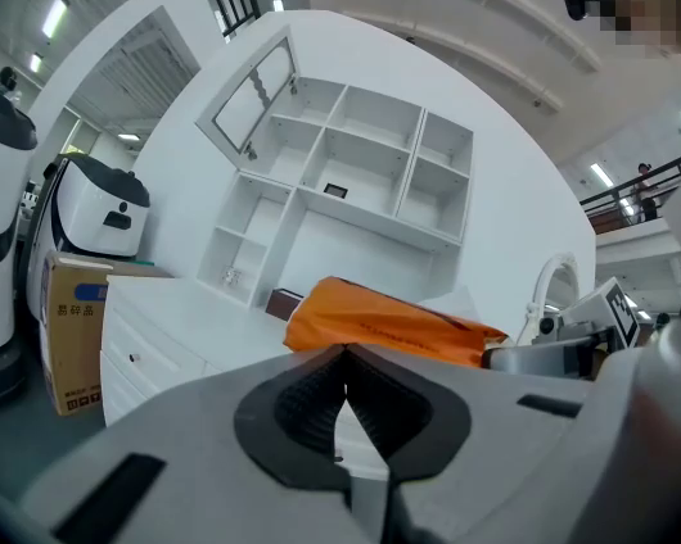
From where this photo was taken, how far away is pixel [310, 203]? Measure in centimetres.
about 84.7 cm
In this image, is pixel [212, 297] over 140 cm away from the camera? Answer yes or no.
no
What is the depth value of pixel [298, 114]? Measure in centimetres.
about 91.9 cm
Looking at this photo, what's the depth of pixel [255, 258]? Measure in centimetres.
about 94.8 cm
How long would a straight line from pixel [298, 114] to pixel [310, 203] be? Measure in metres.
about 0.629 m
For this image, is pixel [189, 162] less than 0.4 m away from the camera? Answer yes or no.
no
